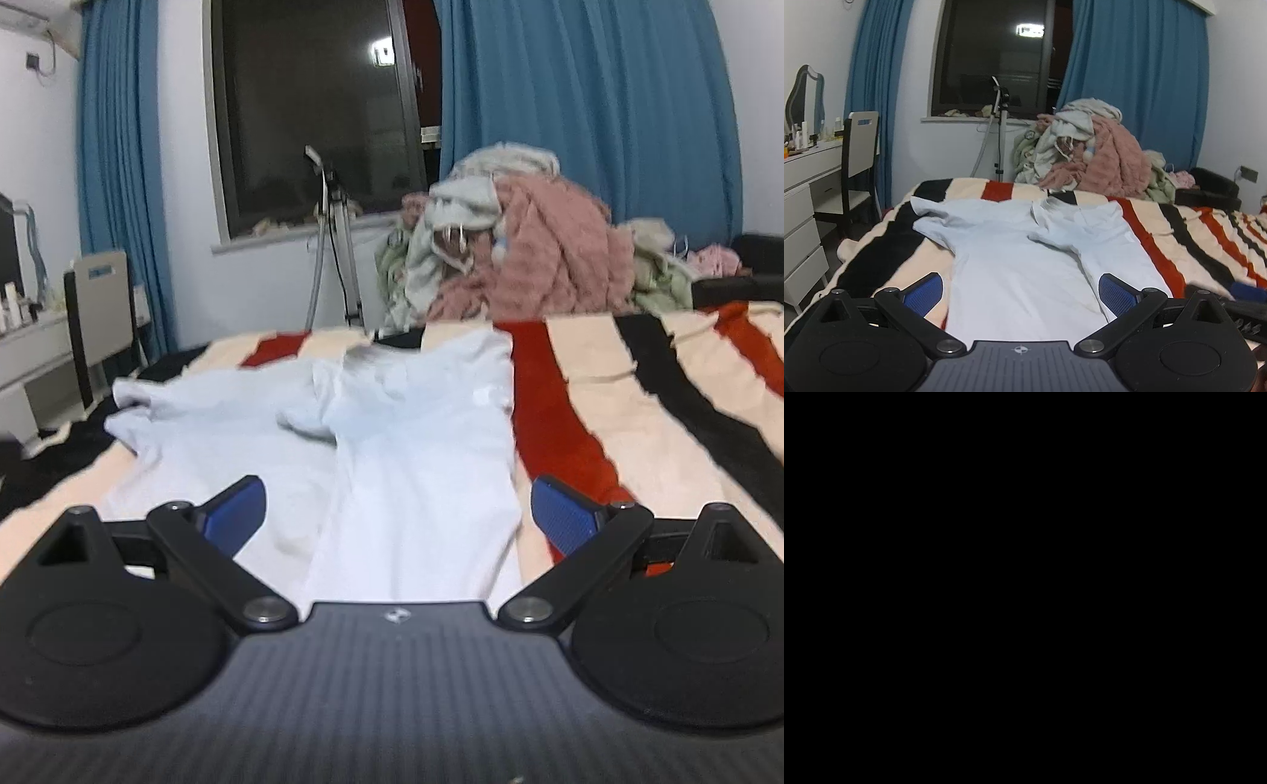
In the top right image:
Q: Which one is more in the foreground, the surface at (1057, 188) or the white shirt at (1019, 267)?
[a] the surface at (1057, 188)
[b] the white shirt at (1019, 267)
A: b
Q: Tell me the distance from the viewpoint to the striped bed at (1198, 237).
[a] 1.0 feet
[b] 2.0 feet
A: b
Q: Depth of the surface at (932, 100) from the viewer?
[a] 5.7 feet
[b] 3.2 feet
A: a
Q: So how far away from us is the surface at (1075, 267) in this picture?
[a] 2.5 feet
[b] 0.8 feet
[c] 0.4 feet
[d] 1.4 feet
A: d
Q: How much distance separates the camera from the surface at (976, 23)?
[a] 2.6 feet
[b] 5.2 feet
[c] 10.4 feet
[d] 20.8 feet
A: b
Q: Estimate the distance that separates the surface at (1075, 267) and the striped bed at (1198, 237).
[a] 0.3 feet
[b] 0.9 feet
[c] 1.7 feet
[d] 0.5 feet
A: c
Q: Is the surface at (881, 32) more in the foreground than the surface at (841, 332)?
[a] No
[b] Yes
A: a
Q: Find the distance between the surface at (923, 96) and the camera.
[a] 5.4 feet
[b] 2.5 feet
A: a
